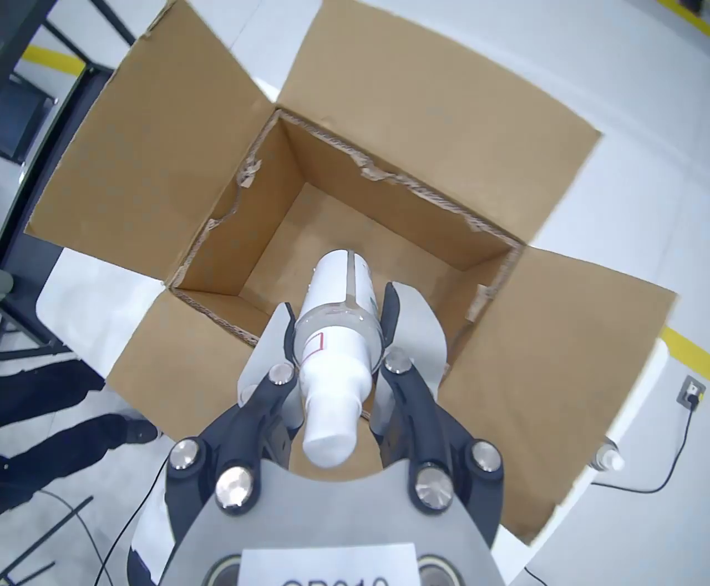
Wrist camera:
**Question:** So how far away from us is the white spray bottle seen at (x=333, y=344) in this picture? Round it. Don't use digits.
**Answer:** Four inches

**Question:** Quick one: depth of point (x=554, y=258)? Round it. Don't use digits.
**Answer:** Ten inches

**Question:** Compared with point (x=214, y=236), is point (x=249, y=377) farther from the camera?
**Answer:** No

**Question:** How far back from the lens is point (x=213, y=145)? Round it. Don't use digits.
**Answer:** Ten inches

